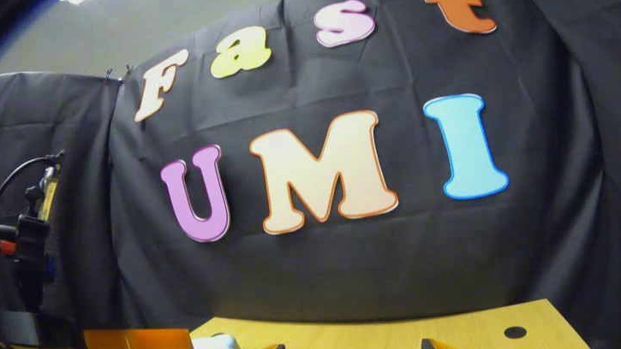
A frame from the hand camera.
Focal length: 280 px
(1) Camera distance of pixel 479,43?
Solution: 0.678 m
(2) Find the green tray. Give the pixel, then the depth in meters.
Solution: no green tray in this image
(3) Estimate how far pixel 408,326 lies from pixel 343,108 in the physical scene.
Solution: 0.708 m
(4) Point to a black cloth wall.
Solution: 574,172
